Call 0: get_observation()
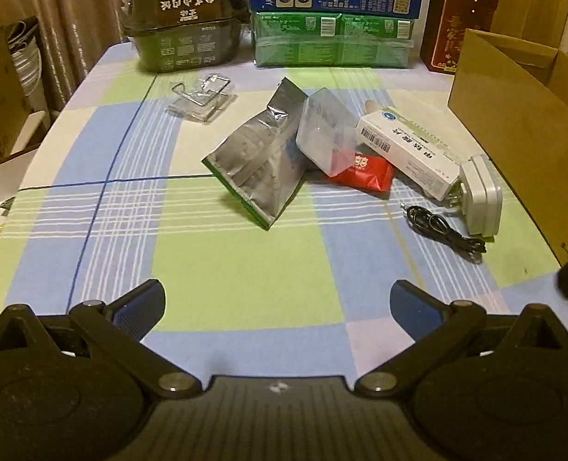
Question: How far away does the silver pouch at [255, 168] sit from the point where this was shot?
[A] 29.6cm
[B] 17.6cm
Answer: A

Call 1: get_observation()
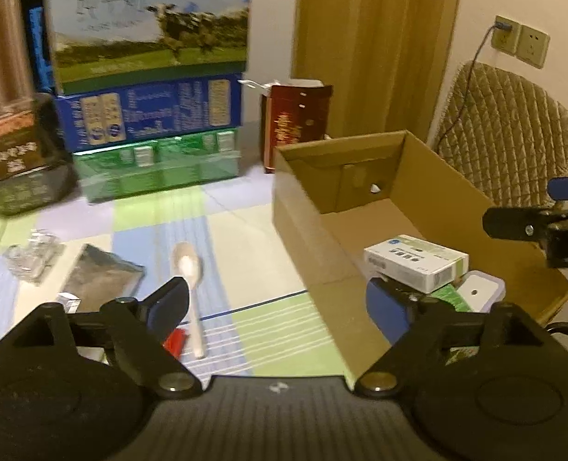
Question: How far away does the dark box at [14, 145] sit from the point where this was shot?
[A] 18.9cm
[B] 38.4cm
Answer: B

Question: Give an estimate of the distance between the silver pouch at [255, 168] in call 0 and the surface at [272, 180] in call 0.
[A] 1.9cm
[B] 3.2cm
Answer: A

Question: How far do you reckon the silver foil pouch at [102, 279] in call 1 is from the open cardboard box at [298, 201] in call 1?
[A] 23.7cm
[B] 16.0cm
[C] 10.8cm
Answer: A

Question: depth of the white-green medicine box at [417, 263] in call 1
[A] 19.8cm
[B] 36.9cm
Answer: B

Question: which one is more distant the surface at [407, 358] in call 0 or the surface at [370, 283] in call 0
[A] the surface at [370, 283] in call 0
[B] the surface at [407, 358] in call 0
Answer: A

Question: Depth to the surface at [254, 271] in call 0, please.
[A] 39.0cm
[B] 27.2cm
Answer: B

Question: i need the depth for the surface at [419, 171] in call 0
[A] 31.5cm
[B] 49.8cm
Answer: A

